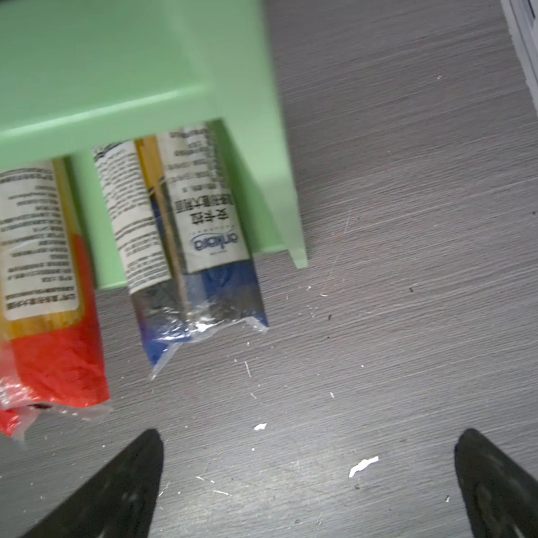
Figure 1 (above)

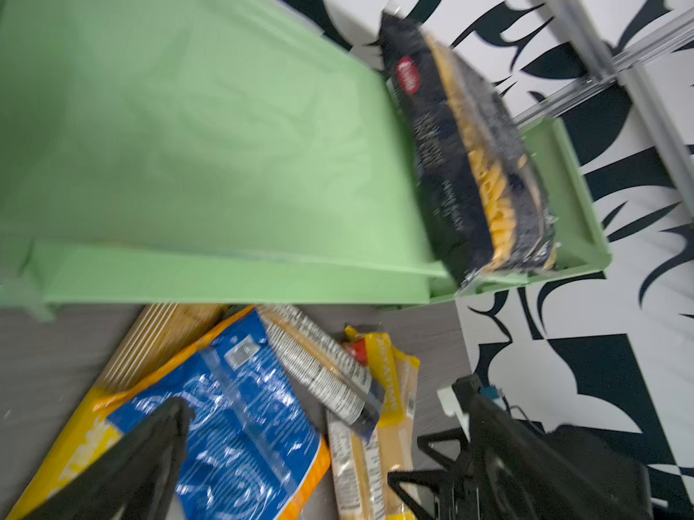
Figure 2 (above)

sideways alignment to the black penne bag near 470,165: Right by 4.9 inches
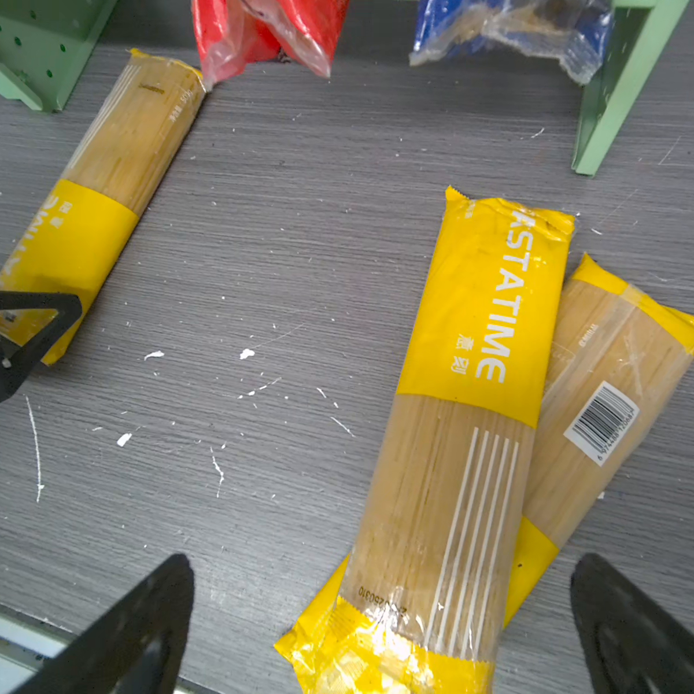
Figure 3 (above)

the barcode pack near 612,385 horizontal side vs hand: Right
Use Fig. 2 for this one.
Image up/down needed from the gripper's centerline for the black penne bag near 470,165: Up
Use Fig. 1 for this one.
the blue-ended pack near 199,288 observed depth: 7.1 inches
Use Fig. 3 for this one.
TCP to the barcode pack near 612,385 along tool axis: 4.8 inches
